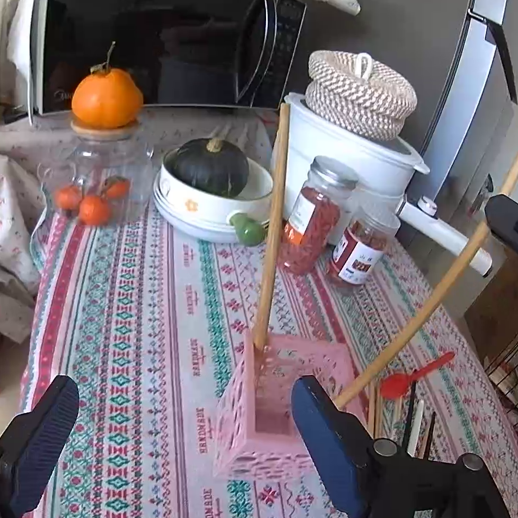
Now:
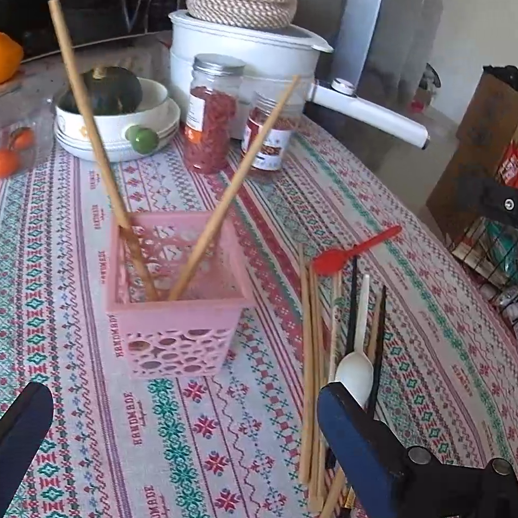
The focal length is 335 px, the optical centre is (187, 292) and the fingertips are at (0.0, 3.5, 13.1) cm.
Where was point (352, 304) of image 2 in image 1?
[407, 427]
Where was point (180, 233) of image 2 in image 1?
[299, 357]
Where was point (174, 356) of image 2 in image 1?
[267, 468]
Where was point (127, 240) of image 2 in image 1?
[255, 359]
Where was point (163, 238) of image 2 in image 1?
[282, 359]
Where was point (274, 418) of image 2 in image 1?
out of view
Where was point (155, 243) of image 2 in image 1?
[273, 361]
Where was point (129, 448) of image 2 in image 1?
out of view
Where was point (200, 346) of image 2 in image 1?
[295, 464]
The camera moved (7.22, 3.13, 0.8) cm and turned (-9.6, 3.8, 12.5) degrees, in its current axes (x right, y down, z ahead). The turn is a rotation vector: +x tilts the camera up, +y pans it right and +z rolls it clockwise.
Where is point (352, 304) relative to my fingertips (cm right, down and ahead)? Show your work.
Same point in image 1: (407, 427)
Lens distortion: too large to triangulate
Estimated depth ≈ 30.1 cm
Right of the camera ≈ 16.3 cm
Down from the camera ≈ 1.2 cm
From the fingertips = (right, down, depth) - fingertips = (16.3, 1.2, 30.1) - (0.0, 3.5, 13.1) = (16.3, -2.3, 17.0) cm
Would the fingertips close on that exact spot? no
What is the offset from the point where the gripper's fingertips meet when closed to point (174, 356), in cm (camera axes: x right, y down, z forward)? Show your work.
Same point in image 1: (267, 468)
Lens distortion: too large to triangulate
Estimated depth ≈ 21.8 cm
Right of the camera = (x - centre x) * depth / focal length = (174 - 187) * 21.8 / 335 = -0.8 cm
Down from the camera = (y - centre y) * depth / focal length = (356 - 292) * 21.8 / 335 = 4.2 cm
From the fingertips = (right, down, depth) - fingertips = (-0.8, 4.2, 21.8) - (0.0, 3.5, 13.1) = (-0.8, 0.7, 8.7) cm
Would the fingertips close on that exact spot? no
